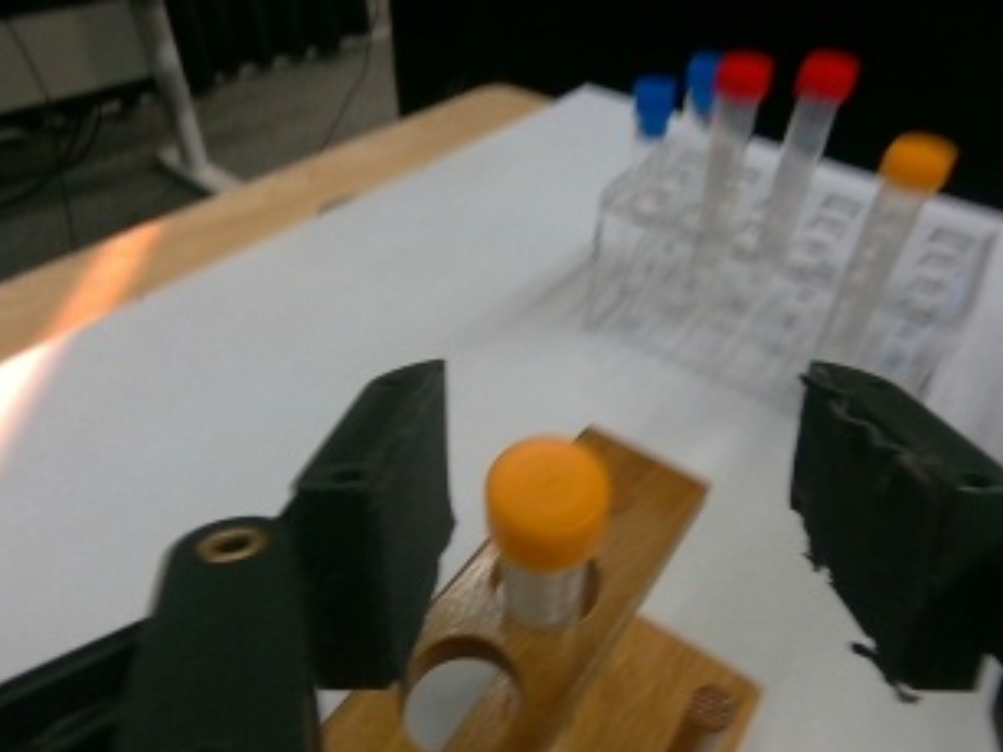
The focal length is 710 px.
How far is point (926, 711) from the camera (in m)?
0.22
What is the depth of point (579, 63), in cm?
122.1
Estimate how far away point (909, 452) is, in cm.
7.5
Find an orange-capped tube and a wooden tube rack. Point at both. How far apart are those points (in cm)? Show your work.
Orange-capped tube: pixel (547, 478), depth: about 11.6 cm
Wooden tube rack: pixel (628, 671), depth: about 20.8 cm
Difference in the image plane: about 7.1 cm
Depth difference = 20.8 - 11.6 = 9.2 cm
Straight-line distance = sqrt(difference in the image plane^2 + depth difference^2) = sqrt(7.1^2 + 9.2^2) = 11.6 cm
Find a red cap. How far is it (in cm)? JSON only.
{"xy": [831, 67], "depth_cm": 28.6}
